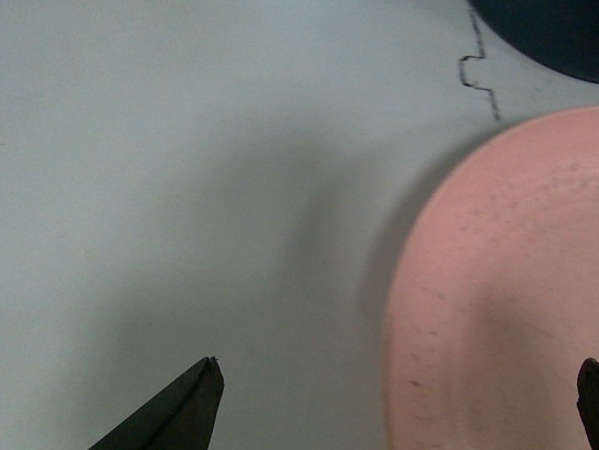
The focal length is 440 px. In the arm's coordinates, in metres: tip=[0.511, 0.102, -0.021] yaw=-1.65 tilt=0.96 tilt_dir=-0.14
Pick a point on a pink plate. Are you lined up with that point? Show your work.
Pink plate: pixel (552, 257)
Where the gripper would land if lowered vertically: (356, 399)
Gap right in the picture ≈ 0.080 m
Gap up in the picture ≈ 0.058 m
Picture right, in the arm's axes = (cos(yaw), sin(yaw)) = (cos(-1.65), sin(-1.65)) = (-0.079, -0.997)
Picture up, in the arm's axes = (-sin(yaw), cos(yaw)) = (0.997, -0.079)
Move = gap right * picture right + gap up * picture up = 0.080 * (-0.079, -0.997) + 0.058 * (0.997, -0.079) = (0.052, -0.084) m
Goal = tip + move = (0.511, 0.102) + (0.052, -0.084) = (0.563, 0.018) m
Length of the move = sqrt(0.052^2 + (-0.084)^2) = 0.099 m
Lined up (within 0.02 m)? 0.099 >= 0.02, so no
